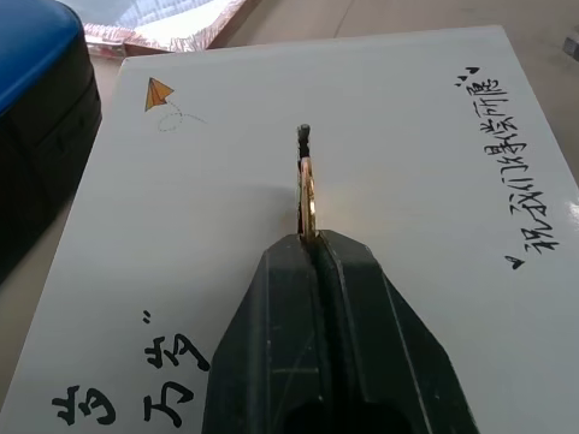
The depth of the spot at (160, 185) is 128 mm.
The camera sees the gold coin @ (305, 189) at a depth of 110 mm.
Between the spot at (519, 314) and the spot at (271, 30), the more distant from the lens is the spot at (271, 30).
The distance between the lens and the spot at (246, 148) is 134 mm.
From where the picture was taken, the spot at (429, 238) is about 114 mm away.
